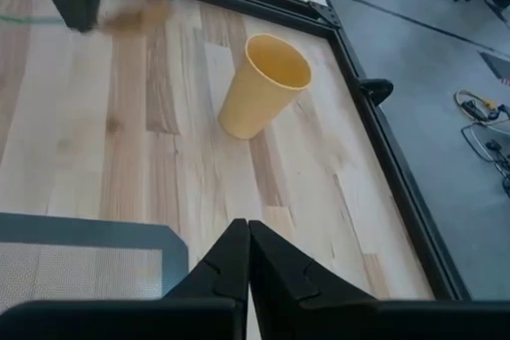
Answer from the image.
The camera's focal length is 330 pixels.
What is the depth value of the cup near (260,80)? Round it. 33 centimeters
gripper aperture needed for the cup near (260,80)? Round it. 7 centimeters
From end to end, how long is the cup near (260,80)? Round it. 12 centimeters
